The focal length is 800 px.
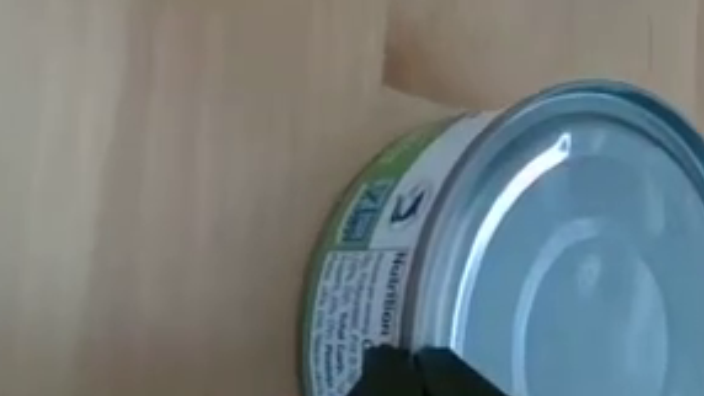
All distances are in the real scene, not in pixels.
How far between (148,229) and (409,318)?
41 millimetres

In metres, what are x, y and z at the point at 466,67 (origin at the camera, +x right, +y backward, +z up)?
(0.022, -0.154, 0.024)

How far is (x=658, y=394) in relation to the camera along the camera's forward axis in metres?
0.136

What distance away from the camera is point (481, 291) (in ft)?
0.383

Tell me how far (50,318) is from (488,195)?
0.212 feet

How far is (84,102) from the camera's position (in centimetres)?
11.4

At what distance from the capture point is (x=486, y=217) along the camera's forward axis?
0.383 feet

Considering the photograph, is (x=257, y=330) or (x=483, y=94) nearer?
(x=257, y=330)

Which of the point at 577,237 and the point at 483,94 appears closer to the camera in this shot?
the point at 577,237

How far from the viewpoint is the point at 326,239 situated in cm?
13.2

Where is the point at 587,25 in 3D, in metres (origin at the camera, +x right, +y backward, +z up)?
(0.050, -0.174, 0.036)

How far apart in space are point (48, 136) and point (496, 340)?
0.071 metres

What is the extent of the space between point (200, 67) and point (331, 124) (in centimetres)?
2.4

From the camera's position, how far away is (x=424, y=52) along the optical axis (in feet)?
0.487

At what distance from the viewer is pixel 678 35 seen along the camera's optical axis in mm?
191

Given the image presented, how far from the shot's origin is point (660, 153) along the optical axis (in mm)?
134

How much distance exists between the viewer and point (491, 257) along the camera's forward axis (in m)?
0.117

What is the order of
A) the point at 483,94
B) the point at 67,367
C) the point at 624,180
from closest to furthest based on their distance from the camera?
the point at 67,367 < the point at 624,180 < the point at 483,94

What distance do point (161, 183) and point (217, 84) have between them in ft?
0.060

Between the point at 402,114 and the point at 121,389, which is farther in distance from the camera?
the point at 402,114

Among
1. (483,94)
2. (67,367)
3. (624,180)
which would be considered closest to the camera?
(67,367)

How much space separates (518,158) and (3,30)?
74mm

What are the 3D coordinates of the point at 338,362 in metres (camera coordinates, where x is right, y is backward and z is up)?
(-0.002, -0.117, -0.025)
